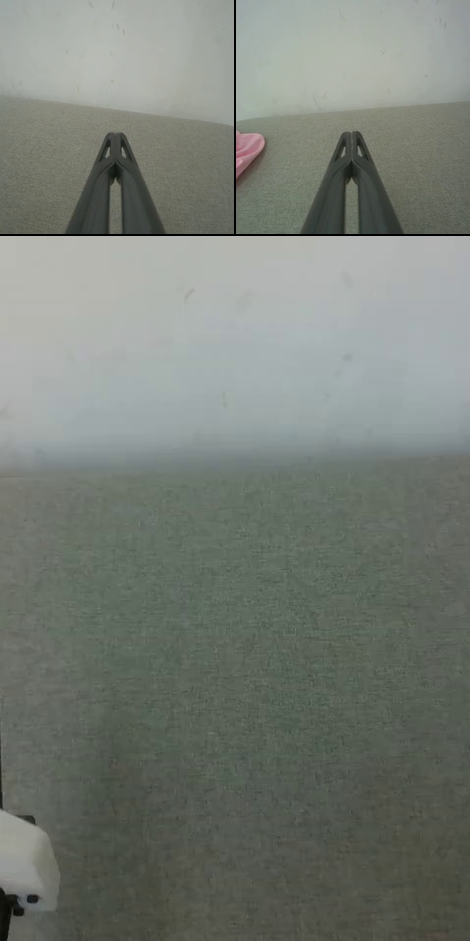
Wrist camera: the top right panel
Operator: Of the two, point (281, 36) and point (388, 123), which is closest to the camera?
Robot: point (388, 123)
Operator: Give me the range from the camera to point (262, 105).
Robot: roughly 58.2 centimeters
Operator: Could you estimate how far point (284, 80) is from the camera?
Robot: roughly 52.8 centimeters
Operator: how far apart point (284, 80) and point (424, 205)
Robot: roughly 51.2 centimeters
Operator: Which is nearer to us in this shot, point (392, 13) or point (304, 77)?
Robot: point (392, 13)
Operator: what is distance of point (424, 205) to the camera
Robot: roughly 21.2 centimeters
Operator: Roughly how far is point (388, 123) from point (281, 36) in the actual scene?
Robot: roughly 38.5 centimeters
